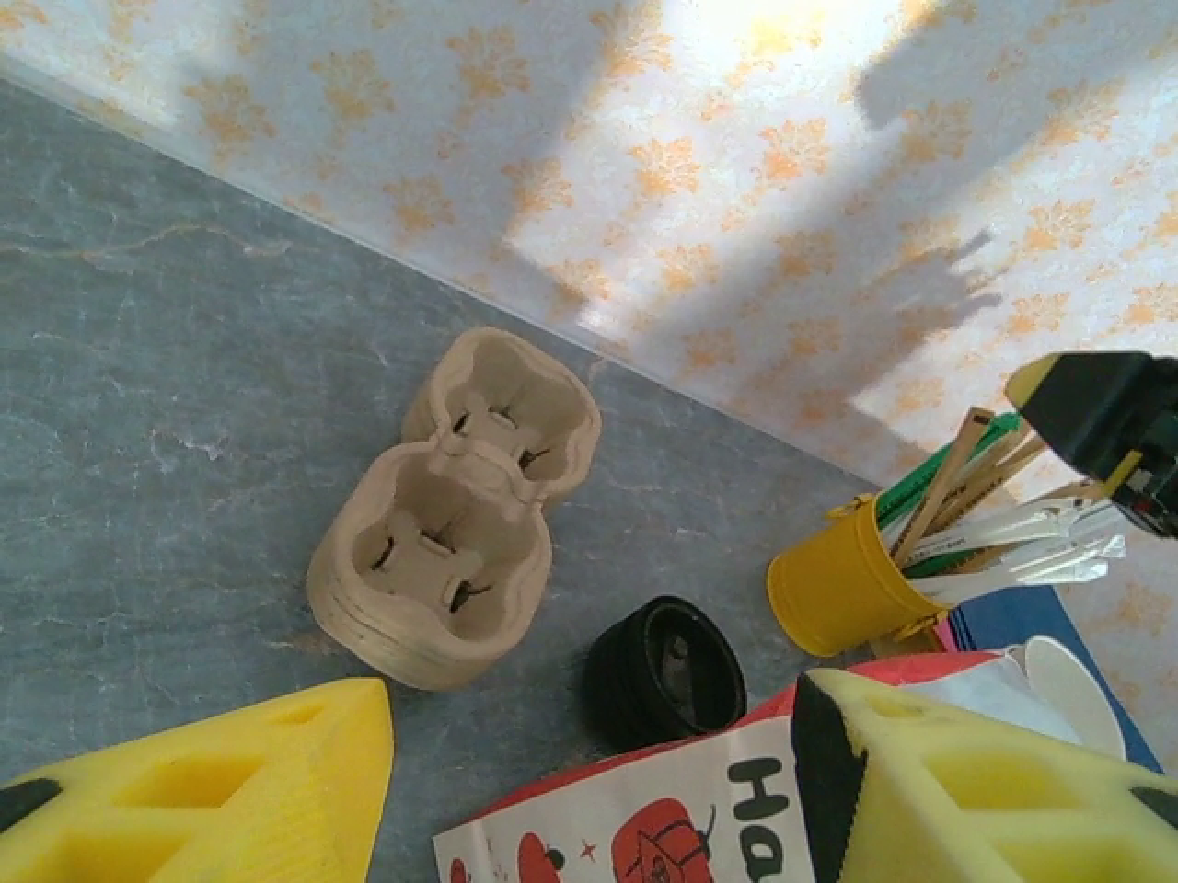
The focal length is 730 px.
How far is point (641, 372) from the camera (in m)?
0.674
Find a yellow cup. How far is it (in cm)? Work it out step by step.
Location: (840, 593)
Opposite edges: (812, 537), (878, 638)
Size in the image = √((878 - 812)² + (638 - 537)²) = 121 px
Physical size ≈ 8.8 cm
Distance from the camera = focal length · physical size / size in the image = 730 · 8.8 / 121 = 53.1 cm
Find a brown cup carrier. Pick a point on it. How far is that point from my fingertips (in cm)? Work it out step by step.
Where the fingertips would meet: pixel (589, 711), depth ≈ 9.4 cm
Brown cup carrier: pixel (427, 578), depth ≈ 38.9 cm
Forward = object depth - fingertip depth = 38.9 - 9.4 = 29.5 cm
Right of the fingertips ≈ -8.3 cm
Down from the fingertips ≈ 3.8 cm
Straight-line distance = √(forward² + right² + down²) = √(29.5² + (-8.3)² + 3.8²) = 30.9 cm
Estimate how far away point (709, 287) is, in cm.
61.6
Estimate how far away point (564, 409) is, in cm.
46.9
